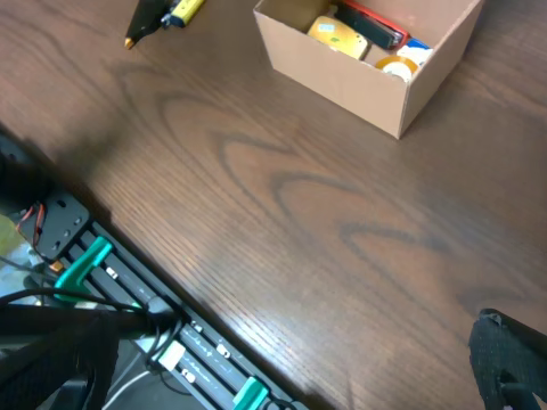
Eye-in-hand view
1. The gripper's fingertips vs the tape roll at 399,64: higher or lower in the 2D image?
lower
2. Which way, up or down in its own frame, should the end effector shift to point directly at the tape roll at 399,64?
up
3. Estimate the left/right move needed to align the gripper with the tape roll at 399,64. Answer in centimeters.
12.8 centimeters to the right
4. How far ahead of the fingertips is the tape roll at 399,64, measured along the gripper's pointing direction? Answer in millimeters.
392 millimeters
